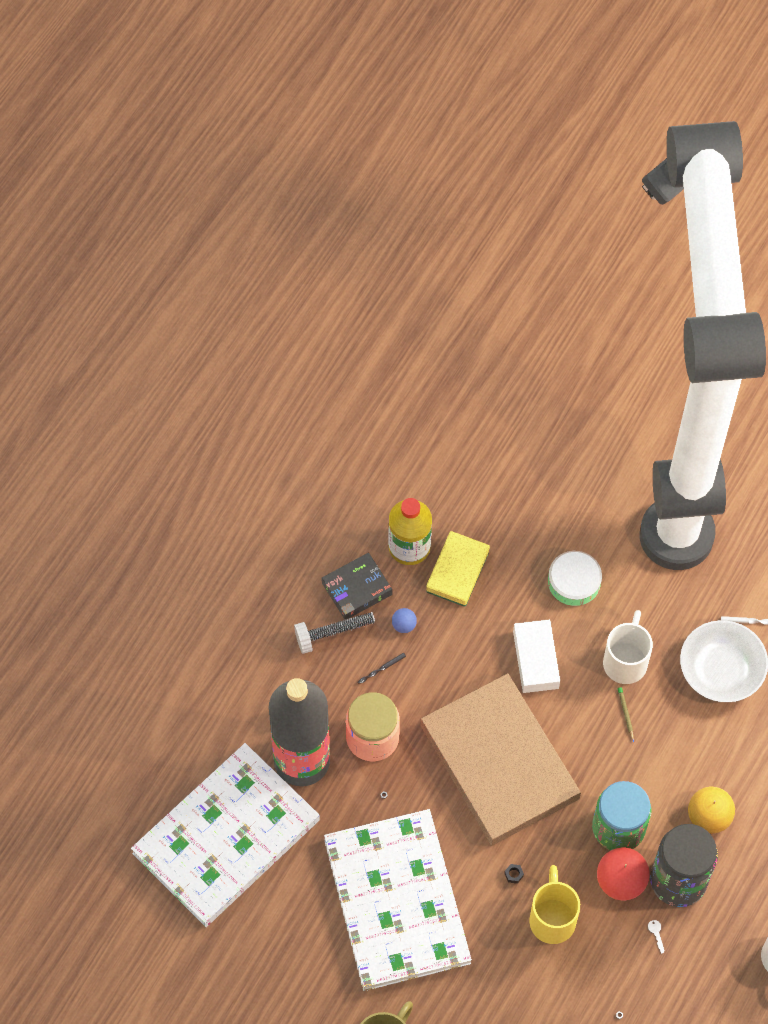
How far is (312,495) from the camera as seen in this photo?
4.32 m

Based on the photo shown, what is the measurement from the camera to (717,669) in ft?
13.73

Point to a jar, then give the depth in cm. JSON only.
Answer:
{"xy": [372, 727], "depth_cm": 403.9}

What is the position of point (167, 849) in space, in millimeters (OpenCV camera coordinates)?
(-331, 516, 4033)

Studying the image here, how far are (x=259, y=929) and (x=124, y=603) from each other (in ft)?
1.91

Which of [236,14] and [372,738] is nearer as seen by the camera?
[372,738]

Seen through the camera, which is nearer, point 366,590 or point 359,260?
point 366,590

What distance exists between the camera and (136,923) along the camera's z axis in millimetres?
4011

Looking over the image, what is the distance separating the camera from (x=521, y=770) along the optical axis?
4.08 m

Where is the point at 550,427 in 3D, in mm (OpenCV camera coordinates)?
(276, -140, 4369)

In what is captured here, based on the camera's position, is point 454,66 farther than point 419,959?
Yes

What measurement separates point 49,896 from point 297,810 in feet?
1.31

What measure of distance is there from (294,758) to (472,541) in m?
0.50

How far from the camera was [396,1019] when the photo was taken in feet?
12.70

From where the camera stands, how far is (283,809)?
406.0 cm

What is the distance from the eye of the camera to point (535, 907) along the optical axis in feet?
13.17

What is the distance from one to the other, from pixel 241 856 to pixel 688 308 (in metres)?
1.22

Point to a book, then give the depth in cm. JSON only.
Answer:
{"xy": [397, 900], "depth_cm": 400.4}

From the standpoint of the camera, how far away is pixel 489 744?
409.9cm
